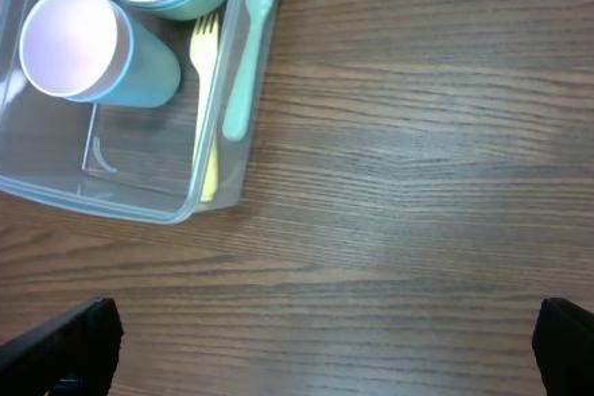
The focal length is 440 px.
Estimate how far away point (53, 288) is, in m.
0.397
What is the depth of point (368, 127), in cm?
34.7
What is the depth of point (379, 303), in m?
0.331
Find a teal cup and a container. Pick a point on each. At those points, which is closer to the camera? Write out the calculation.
Teal cup: pixel (96, 59), depth ~ 28.9 cm
Container: pixel (96, 159), depth ~ 39.8 cm
Comparison: 28.9 < 39.8
Answer: teal cup
